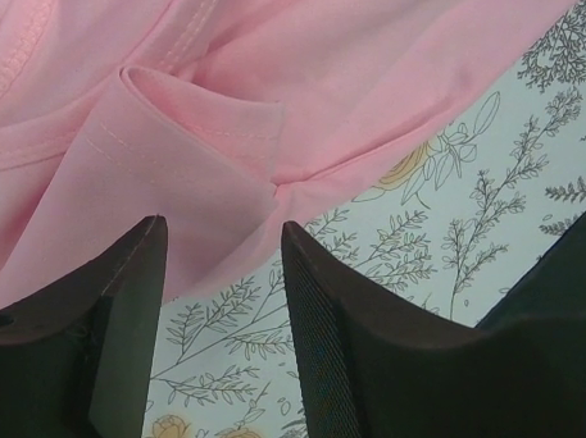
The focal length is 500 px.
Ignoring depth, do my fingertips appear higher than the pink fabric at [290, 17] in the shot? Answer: No.
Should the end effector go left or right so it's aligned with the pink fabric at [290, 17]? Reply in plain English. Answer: Going by the photo, right.
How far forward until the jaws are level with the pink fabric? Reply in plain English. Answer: 0.073 meters along the approach axis.
